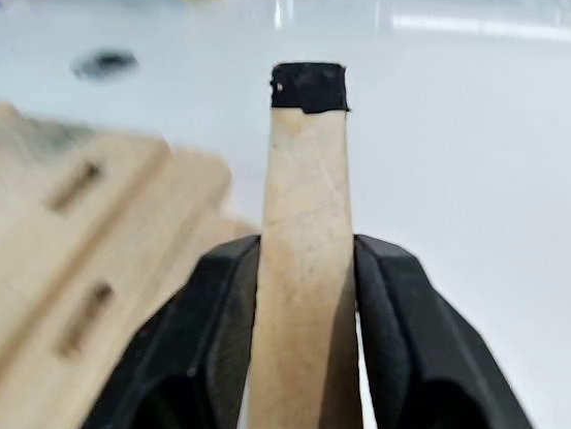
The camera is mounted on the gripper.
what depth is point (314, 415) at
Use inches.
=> 2.9 inches
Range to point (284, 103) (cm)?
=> 12.5 centimeters
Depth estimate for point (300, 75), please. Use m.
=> 0.131 meters
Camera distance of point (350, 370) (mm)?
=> 77 millimeters
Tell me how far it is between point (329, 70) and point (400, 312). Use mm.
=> 105 millimeters
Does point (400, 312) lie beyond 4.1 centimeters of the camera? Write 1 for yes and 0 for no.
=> 1
